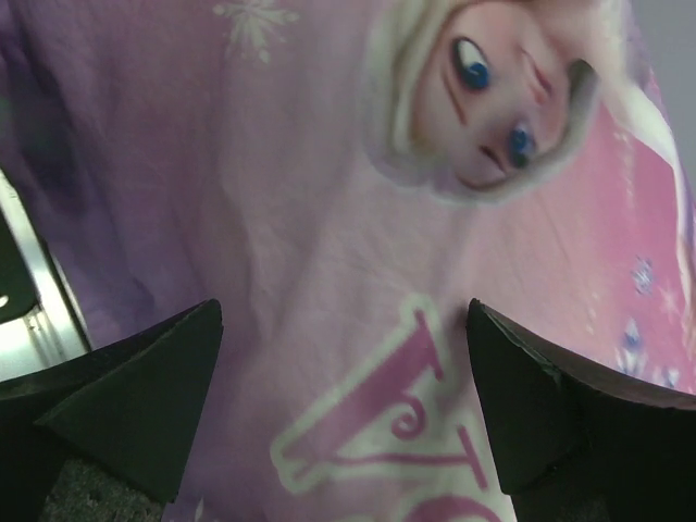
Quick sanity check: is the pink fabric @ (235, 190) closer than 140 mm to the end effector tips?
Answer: Yes
